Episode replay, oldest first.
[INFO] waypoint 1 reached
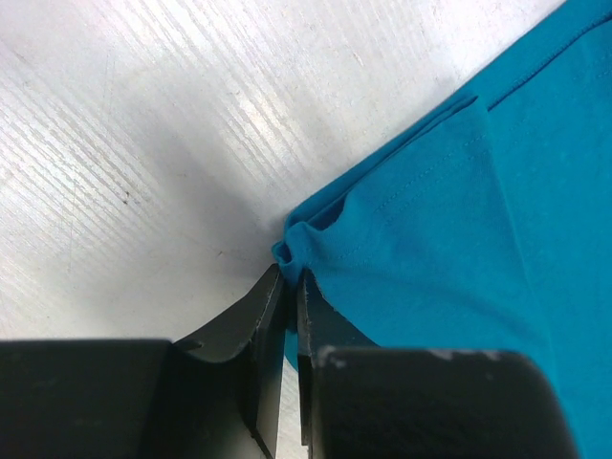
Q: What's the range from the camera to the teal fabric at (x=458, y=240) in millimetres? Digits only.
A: 169
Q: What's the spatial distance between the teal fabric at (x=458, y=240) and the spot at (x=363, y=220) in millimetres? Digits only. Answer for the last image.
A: 49
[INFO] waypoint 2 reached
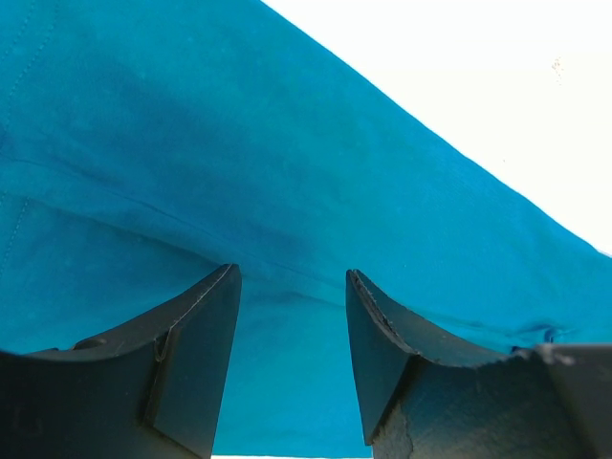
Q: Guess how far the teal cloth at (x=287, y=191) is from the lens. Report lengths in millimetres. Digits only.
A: 181
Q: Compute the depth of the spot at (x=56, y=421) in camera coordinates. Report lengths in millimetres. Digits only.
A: 48
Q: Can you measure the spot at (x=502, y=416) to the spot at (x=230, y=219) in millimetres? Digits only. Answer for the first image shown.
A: 120
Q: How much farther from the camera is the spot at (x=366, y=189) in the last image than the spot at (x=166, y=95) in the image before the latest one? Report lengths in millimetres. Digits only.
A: 80
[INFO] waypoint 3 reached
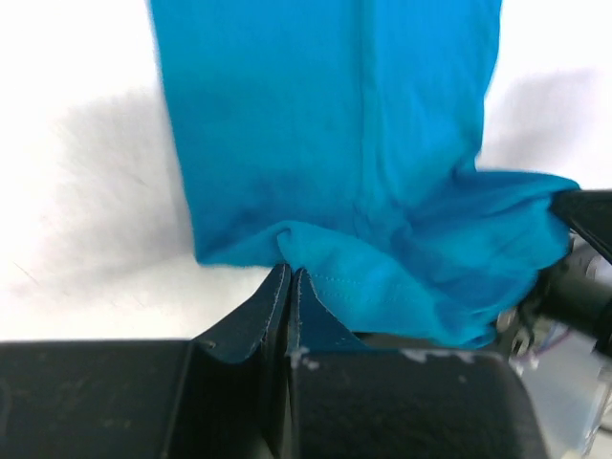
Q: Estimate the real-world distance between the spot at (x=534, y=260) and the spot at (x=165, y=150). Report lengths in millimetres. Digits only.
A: 212
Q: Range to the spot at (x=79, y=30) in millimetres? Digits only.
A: 143
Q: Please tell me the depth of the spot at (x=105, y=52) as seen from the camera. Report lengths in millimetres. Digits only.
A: 149
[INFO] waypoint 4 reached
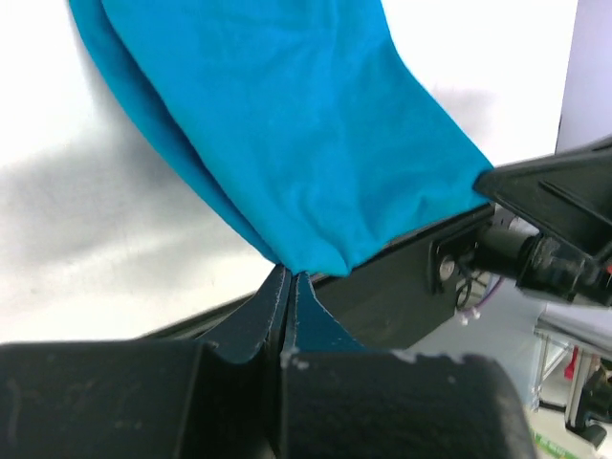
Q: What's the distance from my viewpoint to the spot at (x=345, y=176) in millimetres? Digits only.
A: 282
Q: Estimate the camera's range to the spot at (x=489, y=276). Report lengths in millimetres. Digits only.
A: 525
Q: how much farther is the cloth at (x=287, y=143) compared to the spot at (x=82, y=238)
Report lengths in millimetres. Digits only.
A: 51
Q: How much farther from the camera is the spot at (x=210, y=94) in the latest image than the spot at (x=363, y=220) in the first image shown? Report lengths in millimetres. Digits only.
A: 71
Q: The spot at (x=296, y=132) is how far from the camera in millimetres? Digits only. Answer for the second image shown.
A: 172
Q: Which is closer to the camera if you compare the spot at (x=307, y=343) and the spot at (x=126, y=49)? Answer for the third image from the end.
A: spot at (x=126, y=49)
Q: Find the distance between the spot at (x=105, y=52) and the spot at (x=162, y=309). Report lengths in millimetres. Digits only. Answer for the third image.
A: 123
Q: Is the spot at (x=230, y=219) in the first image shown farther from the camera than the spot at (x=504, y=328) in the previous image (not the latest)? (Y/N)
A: N.
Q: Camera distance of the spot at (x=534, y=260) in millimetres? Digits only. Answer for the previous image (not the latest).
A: 220
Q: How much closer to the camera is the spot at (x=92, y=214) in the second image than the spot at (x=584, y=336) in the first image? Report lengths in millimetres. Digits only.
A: 75
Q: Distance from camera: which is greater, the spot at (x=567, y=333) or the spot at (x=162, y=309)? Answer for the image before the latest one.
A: spot at (x=567, y=333)
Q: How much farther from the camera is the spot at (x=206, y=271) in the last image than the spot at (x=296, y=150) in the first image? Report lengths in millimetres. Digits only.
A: 125
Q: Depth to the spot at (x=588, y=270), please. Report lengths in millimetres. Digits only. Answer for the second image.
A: 336
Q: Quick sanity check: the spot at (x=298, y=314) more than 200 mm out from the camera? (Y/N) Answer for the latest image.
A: N.
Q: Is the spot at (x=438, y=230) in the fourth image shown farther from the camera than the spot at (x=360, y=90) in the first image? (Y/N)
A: Y.
